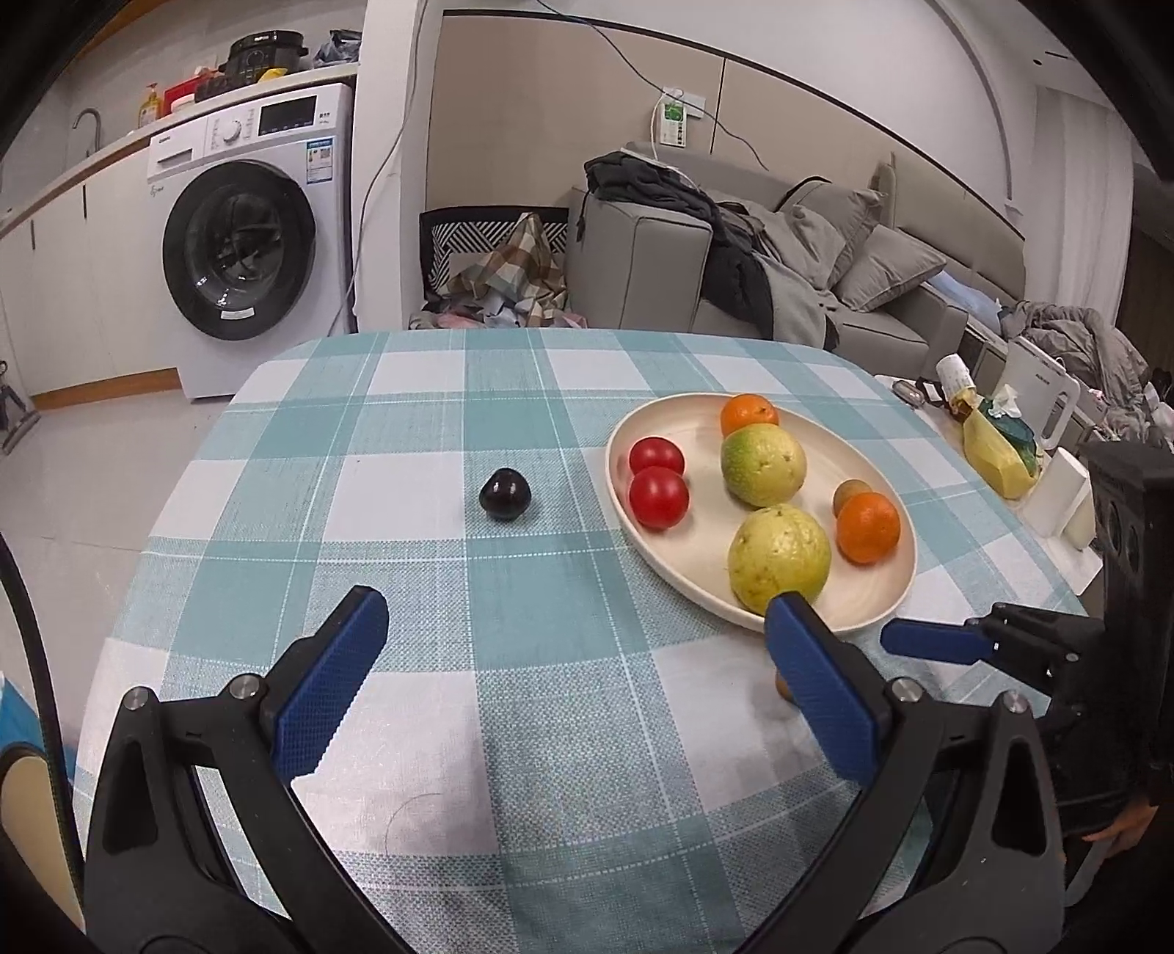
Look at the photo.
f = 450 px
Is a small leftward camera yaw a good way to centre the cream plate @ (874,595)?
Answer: No.
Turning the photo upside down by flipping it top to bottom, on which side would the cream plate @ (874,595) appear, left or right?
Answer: Right.
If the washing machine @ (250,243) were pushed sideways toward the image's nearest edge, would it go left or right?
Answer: Left.
